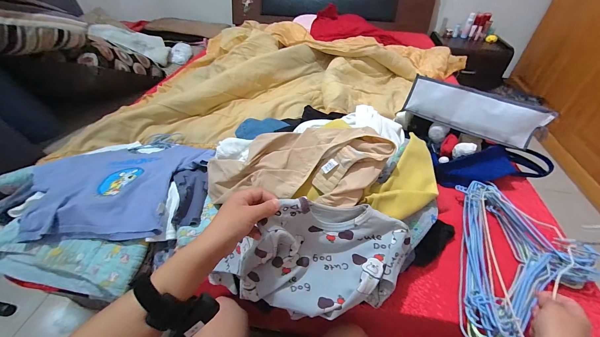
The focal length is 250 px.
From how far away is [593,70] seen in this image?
1.453 meters

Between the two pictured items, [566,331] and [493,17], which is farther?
[493,17]

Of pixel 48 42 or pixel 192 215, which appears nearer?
pixel 192 215

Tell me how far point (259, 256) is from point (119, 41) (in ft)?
6.484

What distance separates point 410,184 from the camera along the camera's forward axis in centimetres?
52.6

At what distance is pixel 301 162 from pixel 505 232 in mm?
567

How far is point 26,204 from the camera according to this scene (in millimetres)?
592

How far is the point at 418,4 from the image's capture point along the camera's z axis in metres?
2.059

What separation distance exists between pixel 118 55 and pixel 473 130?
1.516m

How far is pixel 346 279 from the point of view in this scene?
463mm

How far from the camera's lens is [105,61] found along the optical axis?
3.651 ft

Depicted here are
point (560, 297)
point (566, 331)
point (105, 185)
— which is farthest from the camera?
point (105, 185)

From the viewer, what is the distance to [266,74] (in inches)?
46.91

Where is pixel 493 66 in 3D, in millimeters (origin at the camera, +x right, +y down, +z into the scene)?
(1464, -773, 1930)

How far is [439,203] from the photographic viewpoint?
0.740m

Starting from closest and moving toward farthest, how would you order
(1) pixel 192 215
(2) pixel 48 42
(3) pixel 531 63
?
(1) pixel 192 215 < (2) pixel 48 42 < (3) pixel 531 63

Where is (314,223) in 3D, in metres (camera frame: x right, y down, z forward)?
(0.026, 0.098, 0.449)

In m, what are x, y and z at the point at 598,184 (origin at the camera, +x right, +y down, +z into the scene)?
(1.549, 0.083, 1.322)

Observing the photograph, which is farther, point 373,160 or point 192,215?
point 192,215

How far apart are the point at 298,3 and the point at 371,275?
2324 mm

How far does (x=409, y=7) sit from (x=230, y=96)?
189.6 centimetres

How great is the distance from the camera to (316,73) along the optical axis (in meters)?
1.335

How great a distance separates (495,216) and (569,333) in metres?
0.386
